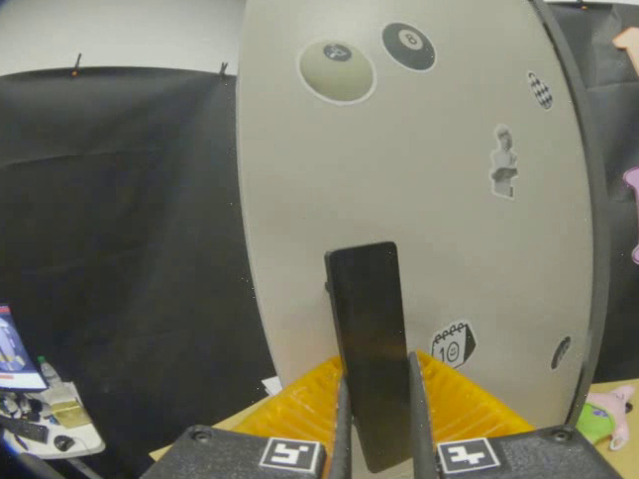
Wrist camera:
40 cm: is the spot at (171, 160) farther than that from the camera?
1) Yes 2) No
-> 1)
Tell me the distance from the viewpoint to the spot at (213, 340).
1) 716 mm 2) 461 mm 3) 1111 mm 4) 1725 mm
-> 3)
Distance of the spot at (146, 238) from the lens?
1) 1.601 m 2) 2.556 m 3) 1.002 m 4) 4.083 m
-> 3)
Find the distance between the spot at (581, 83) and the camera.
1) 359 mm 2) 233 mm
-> 2)
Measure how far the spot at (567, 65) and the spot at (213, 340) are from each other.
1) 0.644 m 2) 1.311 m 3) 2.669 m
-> 2)
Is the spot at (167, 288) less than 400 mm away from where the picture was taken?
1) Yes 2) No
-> 2)
